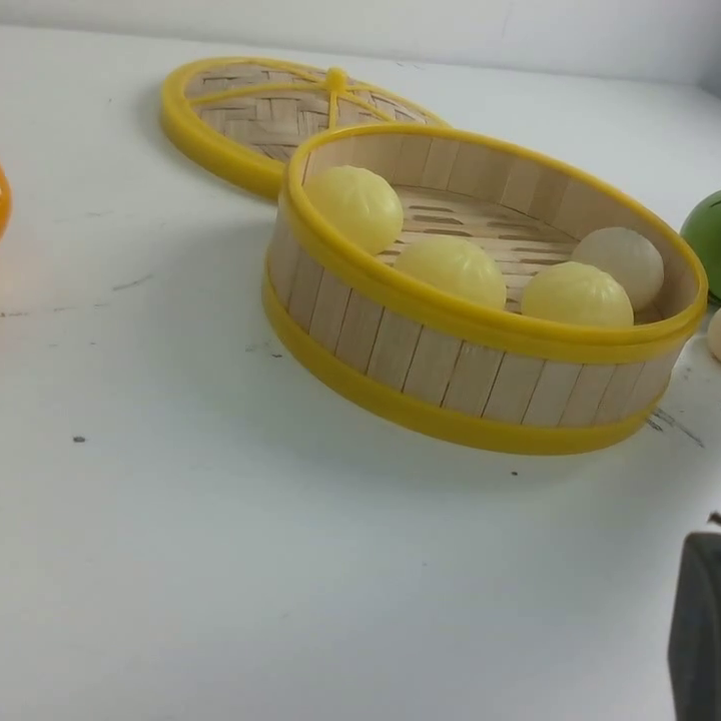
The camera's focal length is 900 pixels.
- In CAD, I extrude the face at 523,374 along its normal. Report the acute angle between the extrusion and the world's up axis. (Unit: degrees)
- 87°
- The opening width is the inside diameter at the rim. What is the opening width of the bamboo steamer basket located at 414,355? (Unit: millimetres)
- 207 mm
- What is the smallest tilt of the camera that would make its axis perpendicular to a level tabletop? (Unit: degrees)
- 56°
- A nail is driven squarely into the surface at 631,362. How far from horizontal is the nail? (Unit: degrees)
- 3°
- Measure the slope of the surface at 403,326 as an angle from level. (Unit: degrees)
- 88°
